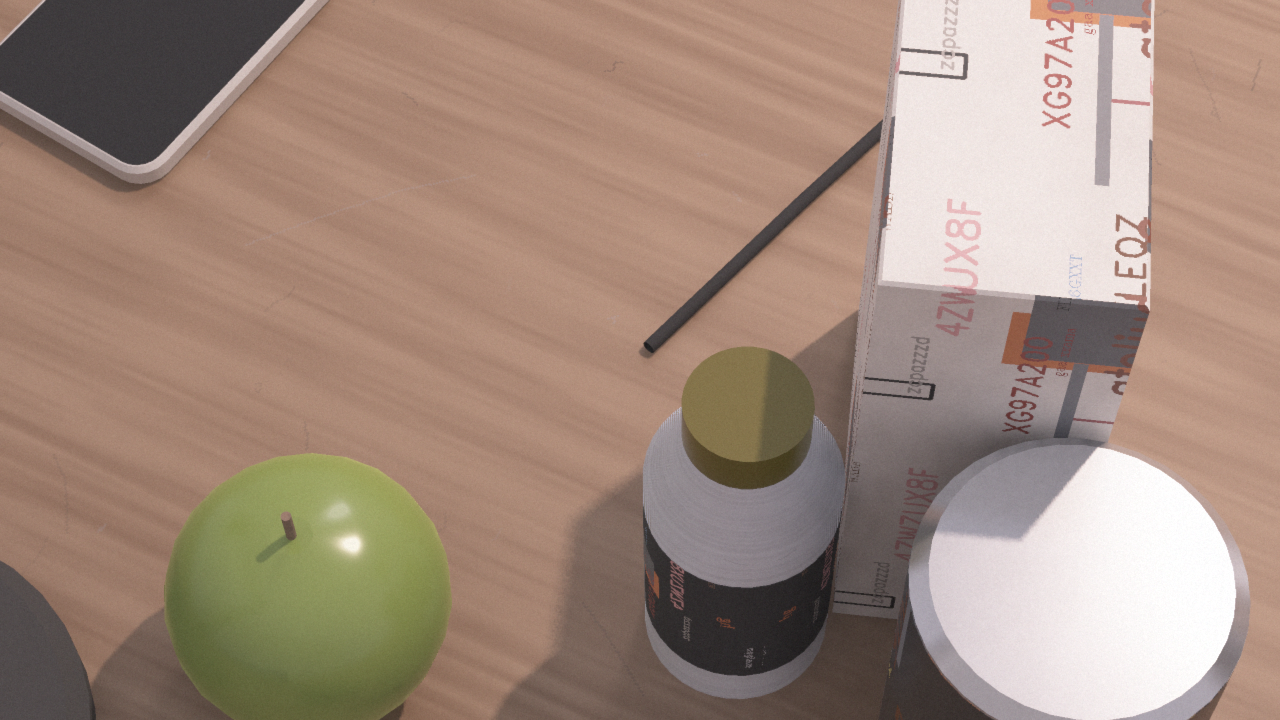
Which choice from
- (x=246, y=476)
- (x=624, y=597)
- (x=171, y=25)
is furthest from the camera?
(x=171, y=25)

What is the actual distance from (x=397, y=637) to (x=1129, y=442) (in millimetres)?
214

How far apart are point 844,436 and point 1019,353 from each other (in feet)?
0.501

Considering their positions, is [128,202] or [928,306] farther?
[128,202]

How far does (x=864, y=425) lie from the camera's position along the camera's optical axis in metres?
0.555

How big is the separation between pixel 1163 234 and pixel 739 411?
209 mm

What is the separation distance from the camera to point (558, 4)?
0.749 m

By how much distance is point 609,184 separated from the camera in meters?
0.714

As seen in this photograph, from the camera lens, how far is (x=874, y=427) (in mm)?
555

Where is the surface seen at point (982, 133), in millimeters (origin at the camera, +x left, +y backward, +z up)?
(-74, -523, 49)

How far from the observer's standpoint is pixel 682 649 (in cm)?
61.4

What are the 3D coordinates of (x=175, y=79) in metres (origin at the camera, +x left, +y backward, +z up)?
(0.139, -0.725, 0.084)

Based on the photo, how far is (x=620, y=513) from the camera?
0.658 meters

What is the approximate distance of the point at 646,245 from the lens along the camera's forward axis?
70.3cm

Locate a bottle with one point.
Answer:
(741, 526)

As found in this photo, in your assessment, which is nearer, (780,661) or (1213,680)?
(1213,680)

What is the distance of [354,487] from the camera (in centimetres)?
59.4

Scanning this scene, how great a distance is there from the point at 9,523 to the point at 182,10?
17.4 centimetres
